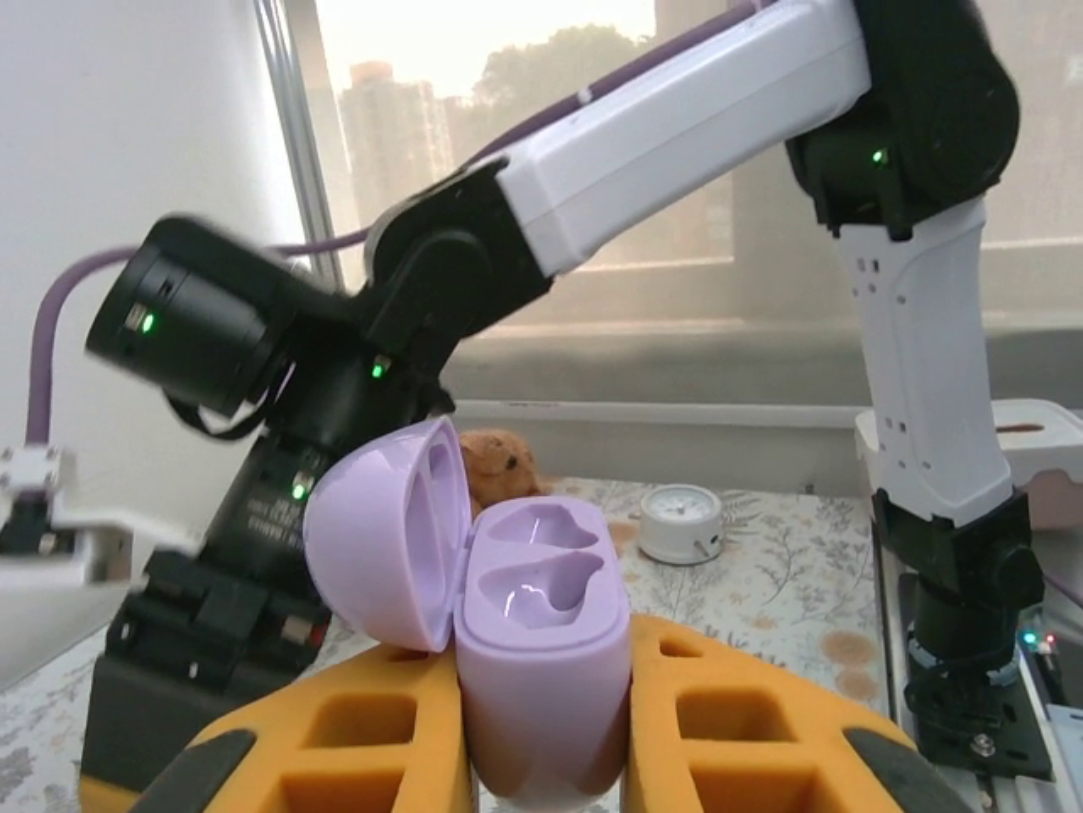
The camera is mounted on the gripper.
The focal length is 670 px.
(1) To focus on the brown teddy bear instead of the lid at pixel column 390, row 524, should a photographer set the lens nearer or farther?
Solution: Farther.
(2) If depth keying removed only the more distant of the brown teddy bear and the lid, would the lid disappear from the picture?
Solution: No.
